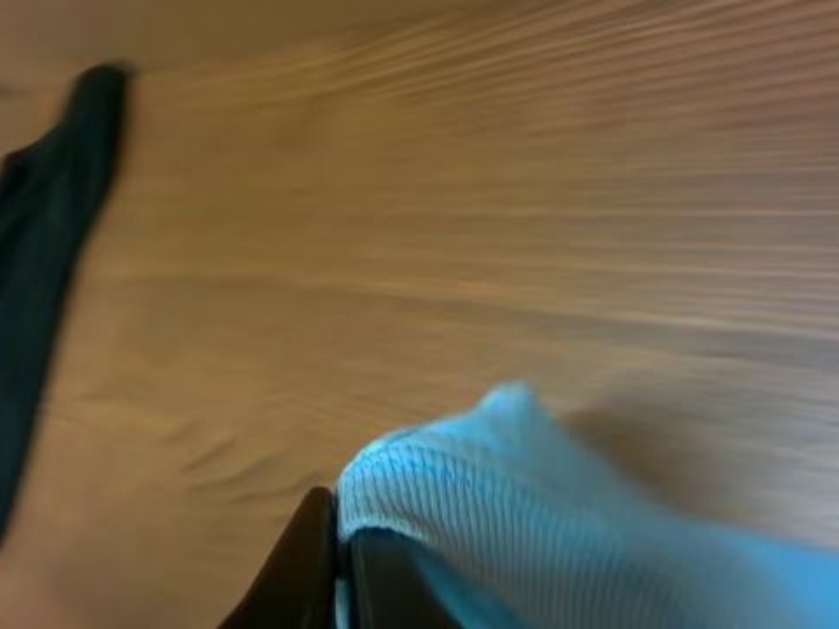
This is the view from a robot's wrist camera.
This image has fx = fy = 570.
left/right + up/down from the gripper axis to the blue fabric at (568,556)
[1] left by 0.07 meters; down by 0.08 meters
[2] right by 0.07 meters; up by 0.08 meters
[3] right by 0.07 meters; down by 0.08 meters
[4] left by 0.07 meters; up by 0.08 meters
3
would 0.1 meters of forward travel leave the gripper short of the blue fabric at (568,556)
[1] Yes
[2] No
2
